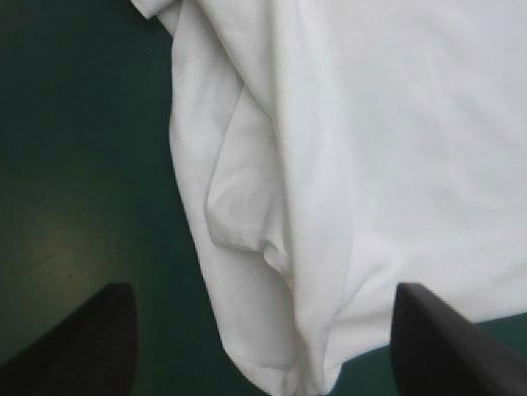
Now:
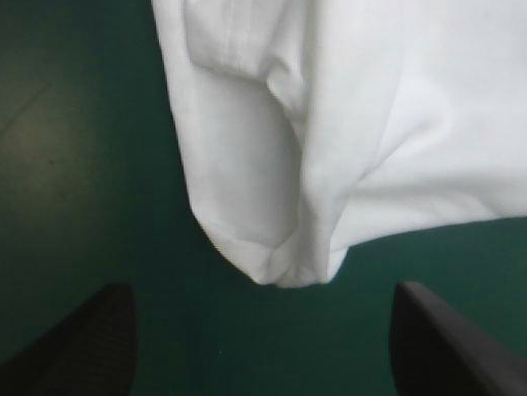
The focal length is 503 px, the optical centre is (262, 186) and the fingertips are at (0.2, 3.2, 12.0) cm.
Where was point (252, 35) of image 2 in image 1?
[251, 224]
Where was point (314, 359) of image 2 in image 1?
out of view
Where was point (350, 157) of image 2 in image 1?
[325, 301]
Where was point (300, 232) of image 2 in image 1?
[301, 357]
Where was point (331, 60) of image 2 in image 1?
[302, 241]
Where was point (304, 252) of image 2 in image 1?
[306, 373]
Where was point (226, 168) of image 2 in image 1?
[245, 315]
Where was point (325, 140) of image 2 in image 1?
[306, 292]
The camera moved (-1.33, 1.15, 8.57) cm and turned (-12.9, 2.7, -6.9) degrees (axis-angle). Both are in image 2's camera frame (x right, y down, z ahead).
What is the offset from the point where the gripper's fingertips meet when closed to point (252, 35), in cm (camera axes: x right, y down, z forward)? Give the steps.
Match in image 1: (251, 224)
Lens distortion: small
Corrected for the turn = (251, 224) rotated by (12.9, -2.7, 6.9) degrees = (229, 107)
Disparity in y = 107 - 35 = 72 px
Pixels from centre = 107 - 186 = -79 px
Depth = (focal length * move down - pixels from centre * move ahead) / disparity = (503 * 1.15 - (-79) * 8.57) / 72 = (578.45 - (-677.03)) / 72 = 1255.48 / 72 = 17.4 cm
Right of the camera = (x - centre x) * depth / focal length = (252 - 262) * 17.4 / 503 = -0.3 cm
Down from the camera = (y - centre y) * depth / focal length = (35 - 186) * 17.4 / 503 = -5.2 cm
Offset = (right, down, depth) - fingertips = (-0.3, -5.2, 17.4) - (0.2, 3.2, 12.0) = (-0.5, -8.4, 5.4) cm
Between the fingers? no
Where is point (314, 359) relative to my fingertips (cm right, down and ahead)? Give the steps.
Match in image 1: out of view, so can't triangulate
Depth: about 21.7 cm
Right of the camera = (x - centre x) * depth / focal length = (314 - 262) * 21.7 / 503 = 2.2 cm
Down from the camera = (y - centre y) * depth / focal length = (359 - 186) * 21.7 / 503 = 7.5 cm
Offset = (right, down, depth) - fingertips = (2.2, 7.5, 21.7) - (0.2, 3.2, 12.0) = (2.0, 4.3, 9.7) cm
Between the fingers? no
